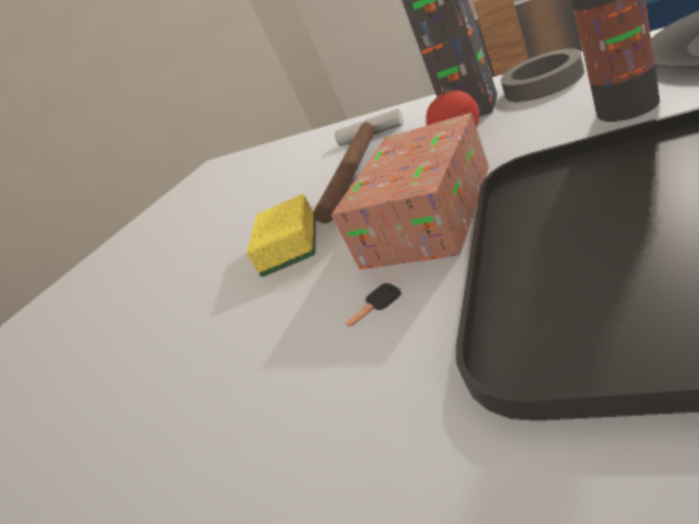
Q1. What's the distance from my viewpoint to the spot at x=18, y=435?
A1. around 52.3 centimeters

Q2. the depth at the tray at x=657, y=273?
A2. around 33.1 centimeters

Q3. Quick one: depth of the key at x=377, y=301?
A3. around 43.8 centimeters

